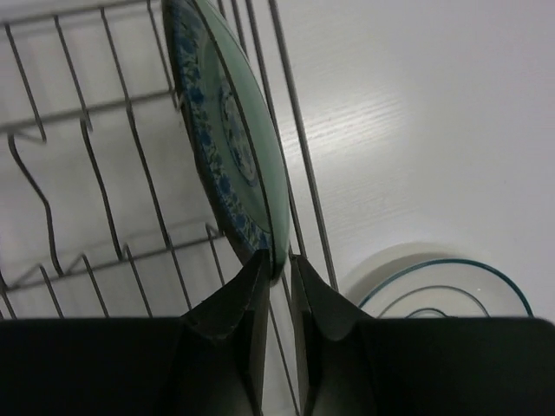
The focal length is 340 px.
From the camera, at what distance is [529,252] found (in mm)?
323

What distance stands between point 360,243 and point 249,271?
0.643 ft

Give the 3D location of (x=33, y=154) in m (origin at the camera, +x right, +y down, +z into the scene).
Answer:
(-0.185, -0.042, 0.249)

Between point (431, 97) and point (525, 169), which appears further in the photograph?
point (525, 169)

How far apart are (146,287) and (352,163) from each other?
197 mm

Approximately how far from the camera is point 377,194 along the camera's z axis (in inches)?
11.52

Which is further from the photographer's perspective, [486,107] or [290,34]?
[486,107]

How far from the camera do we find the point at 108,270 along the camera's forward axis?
26.9cm

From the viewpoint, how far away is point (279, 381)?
0.304 meters

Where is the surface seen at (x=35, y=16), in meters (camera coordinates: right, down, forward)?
(-0.172, -0.136, 0.235)

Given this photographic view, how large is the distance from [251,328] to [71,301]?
9.97 inches

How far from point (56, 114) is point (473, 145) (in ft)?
1.110

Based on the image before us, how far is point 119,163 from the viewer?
25.8 centimetres

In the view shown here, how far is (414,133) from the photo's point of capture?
0.289 metres

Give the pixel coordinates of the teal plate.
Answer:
[229, 147]

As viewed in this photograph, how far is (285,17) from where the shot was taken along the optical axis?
26.2 cm

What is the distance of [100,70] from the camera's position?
9.73 inches

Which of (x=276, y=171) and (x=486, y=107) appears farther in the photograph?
(x=486, y=107)
